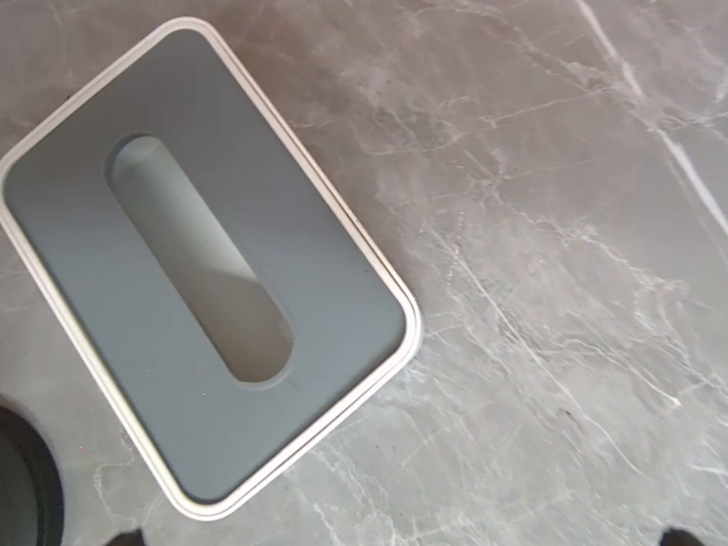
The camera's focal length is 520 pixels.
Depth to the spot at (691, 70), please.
Somewhere near 26.0 cm.
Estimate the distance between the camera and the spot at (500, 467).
It's 25.4 cm away.
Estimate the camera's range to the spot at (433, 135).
Close to 27.8 cm.
